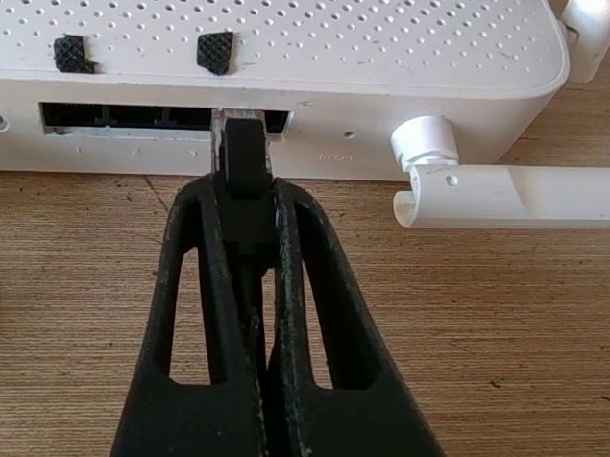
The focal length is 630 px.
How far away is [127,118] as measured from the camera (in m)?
0.139

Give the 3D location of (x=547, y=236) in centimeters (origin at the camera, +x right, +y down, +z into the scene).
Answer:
(6.1, 0.2, 17.4)

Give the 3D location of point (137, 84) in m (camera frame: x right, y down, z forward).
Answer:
(-0.034, -0.030, 0.124)

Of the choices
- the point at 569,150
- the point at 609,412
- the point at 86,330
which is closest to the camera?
the point at 86,330

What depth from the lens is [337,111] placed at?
142 millimetres

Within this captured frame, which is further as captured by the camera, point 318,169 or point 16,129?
point 318,169

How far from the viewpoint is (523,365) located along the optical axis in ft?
0.499

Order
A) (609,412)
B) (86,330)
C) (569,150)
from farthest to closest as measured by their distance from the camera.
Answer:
1. (569,150)
2. (609,412)
3. (86,330)

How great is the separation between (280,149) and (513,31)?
61 millimetres

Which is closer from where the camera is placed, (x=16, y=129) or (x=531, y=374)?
(x=16, y=129)

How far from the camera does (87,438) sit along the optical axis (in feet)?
0.389

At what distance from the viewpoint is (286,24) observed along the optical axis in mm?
142

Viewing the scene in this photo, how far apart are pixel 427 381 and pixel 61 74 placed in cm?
10.3

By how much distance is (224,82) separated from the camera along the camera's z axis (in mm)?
130

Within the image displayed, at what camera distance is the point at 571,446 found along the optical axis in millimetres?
145

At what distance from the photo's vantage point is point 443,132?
148 millimetres

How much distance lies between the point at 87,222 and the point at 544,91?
0.109m

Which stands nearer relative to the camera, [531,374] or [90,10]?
[90,10]

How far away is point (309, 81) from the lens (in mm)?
135

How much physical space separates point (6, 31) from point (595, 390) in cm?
15.2

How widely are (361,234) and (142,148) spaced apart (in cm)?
5.9

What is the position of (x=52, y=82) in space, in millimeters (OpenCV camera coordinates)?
(-51, -30, 120)
